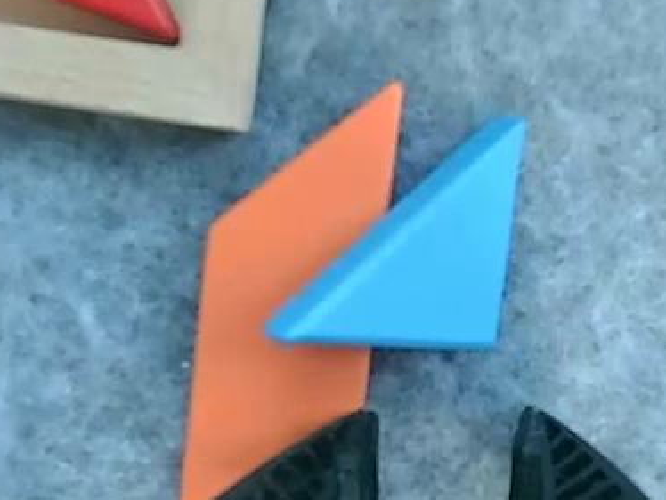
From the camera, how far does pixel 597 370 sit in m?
0.121

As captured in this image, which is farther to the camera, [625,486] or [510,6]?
[510,6]

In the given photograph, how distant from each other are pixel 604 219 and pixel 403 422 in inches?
1.75

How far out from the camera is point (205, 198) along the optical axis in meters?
0.124

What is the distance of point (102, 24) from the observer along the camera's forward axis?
12.0cm

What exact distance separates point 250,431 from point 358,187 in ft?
0.128

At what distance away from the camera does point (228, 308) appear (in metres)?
0.117

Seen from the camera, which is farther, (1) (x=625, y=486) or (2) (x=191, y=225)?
(2) (x=191, y=225)

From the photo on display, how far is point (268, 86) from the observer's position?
0.122m

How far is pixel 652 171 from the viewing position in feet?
0.389

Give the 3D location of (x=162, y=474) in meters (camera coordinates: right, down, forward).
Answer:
(-0.026, 0.035, 0.127)

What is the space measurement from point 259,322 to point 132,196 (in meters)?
0.027

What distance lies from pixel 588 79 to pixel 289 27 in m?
0.045

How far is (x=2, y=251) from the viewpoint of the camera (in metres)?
0.127

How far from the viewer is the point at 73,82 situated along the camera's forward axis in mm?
116

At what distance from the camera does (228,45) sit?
0.115 m

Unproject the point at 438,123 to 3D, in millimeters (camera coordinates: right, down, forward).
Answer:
(16, -19, 120)

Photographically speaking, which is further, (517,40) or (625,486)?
(517,40)

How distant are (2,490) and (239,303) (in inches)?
1.92

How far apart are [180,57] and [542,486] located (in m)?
0.076

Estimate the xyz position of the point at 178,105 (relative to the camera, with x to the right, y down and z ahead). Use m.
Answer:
(-0.021, -0.020, 0.116)
